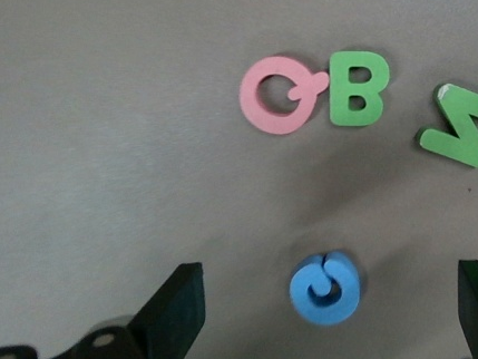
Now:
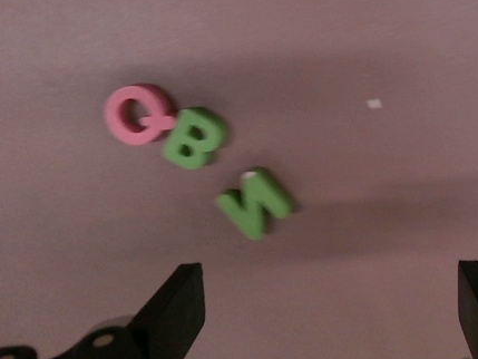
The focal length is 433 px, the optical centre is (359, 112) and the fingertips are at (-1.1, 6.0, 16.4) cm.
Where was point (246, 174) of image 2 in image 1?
[439, 91]
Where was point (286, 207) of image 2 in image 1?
out of view
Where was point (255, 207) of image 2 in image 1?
[469, 124]
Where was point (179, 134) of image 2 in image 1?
[340, 86]
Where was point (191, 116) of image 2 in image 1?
[343, 57]
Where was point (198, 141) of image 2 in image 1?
[366, 82]
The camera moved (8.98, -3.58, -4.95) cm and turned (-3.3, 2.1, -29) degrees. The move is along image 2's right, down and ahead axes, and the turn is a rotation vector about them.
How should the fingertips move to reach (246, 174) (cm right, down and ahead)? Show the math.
Same point in image 1: (439, 91)
Lens distortion: small
Corrected for the turn = (439, 91) rotated by (3.3, -2.1, 29) degrees = (430, 105)
Shift in x = 430 - 246 = 184 px
Pixels from centre = 430 - 359 = 71 px
Depth = (focal length · move right - pixels from centre · move ahead) / shift = (433 · 8.98 - 71 · (-4.95)) / 184 = (3888.34 - (-351.45)) / 184 = 4239.79 / 184 = 23.0 cm
Right of the camera = (x - centre x) · depth / focal length = (246 - 359) · 23.0 / 433 = -6.0 cm
Down from the camera = (y - centre y) · depth / focal length = (174 - 112) · 23.0 / 433 = 3.3 cm
Offset = (right, down, depth) - fingertips = (-6.0, 3.3, 23.0) - (-1.1, 6.0, 16.4) = (-4.9, -2.7, 6.6) cm
Is that point where the fingertips would close? no
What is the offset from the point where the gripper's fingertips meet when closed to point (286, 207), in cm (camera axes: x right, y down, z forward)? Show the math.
Same point in image 1: out of view, so can't triangulate
Estimated depth ≈ 23.0 cm
Right of the camera = (x - centre x) · depth / focal length = (286 - 359) · 23.0 / 433 = -3.9 cm
Down from the camera = (y - centre y) · depth / focal length = (207 - 112) · 23.0 / 433 = 5.0 cm
Offset = (right, down, depth) - fingertips = (-3.9, 5.0, 23.0) - (-1.1, 6.0, 16.4) = (-2.8, -1.0, 6.6) cm
Is that point where the fingertips would close? no
